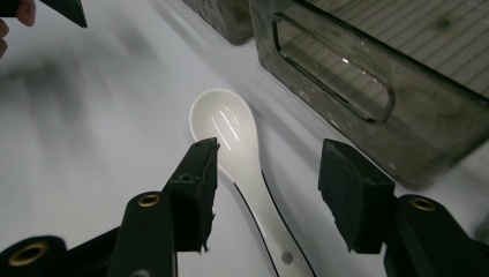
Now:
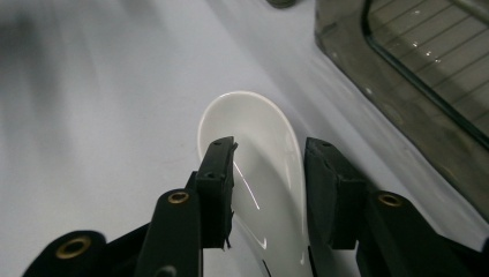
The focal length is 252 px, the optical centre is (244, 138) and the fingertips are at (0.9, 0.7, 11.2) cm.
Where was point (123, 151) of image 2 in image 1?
[133, 142]
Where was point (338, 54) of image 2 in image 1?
[272, 69]
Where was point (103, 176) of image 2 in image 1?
[119, 159]
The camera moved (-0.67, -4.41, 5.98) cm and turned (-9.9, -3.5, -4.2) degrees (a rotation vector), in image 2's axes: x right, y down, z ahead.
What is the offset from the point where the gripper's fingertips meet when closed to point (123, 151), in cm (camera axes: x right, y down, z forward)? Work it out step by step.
Same point in image 1: (133, 142)
Lens distortion: small
Corrected for the turn = (133, 142) rotated by (9.9, 3.5, 4.2) degrees = (151, 91)
Parallax in y = 91 − 151 = -60 px
Pixels from centre = 91 − 138 = -47 px
Depth = (focal length × move down − pixels from centre × move ahead) ÷ parallax = (252 × (-4.41) − (-47) × 5.98) ÷ (-60) = (-1111.32 − (-281.06)) ÷ (-60) = -830.26 ÷ (-60) = 13.8 cm
Right of the camera = (x − centre x) × depth ÷ focal length = (123 − 244) × 13.8 ÷ 252 = -6.6 cm
Down from the camera = (y − centre y) × depth ÷ focal length = (151 − 138) × 13.8 ÷ 252 = 0.7 cm
From the fingertips = (right, down, depth) − fingertips = (-6.6, 0.7, 13.8) − (0.9, 0.7, 11.2) = (-7.5, 0.0, 2.6) cm
If I closed now, would that point be between the fingertips? no
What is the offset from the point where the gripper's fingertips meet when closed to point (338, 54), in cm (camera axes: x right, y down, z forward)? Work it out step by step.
Same point in image 1: (272, 69)
Lens distortion: small
Corrected for the turn = (272, 69) rotated by (9.9, 3.5, 4.2) degrees = (297, 21)
Parallax in x = 297 − 338 = -41 px
Pixels from centre = 297 − 244 = 53 px
Depth = (focal length × move right − pixels from centre × move ahead) ÷ parallax = (252 × (-0.67) − 53 × 5.98) ÷ (-41) = (-168.84 − 316.94) ÷ (-41) = -485.78 ÷ (-41) = 11.8 cm
Right of the camera = (x − centre x) × depth ÷ focal length = (338 − 244) × 11.8 ÷ 252 = 4.4 cm
Down from the camera = (y − centre y) × depth ÷ focal length = (54 − 138) × 11.8 ÷ 252 = -3.9 cm
From the fingertips = (right, down, depth) − fingertips = (4.4, -3.9, 11.8) − (0.9, 0.7, 11.2) = (3.5, -4.6, 0.6) cm
If I closed now, would that point be between the fingertips? no
